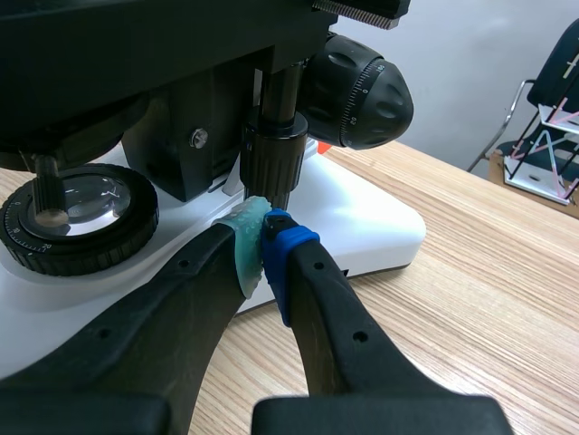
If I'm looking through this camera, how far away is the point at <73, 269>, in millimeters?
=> around 144 mm
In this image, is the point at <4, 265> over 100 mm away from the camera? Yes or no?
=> yes
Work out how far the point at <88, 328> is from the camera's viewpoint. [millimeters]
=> around 67 mm
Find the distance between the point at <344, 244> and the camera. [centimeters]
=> around 22.4 cm
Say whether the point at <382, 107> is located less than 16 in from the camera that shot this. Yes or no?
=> yes
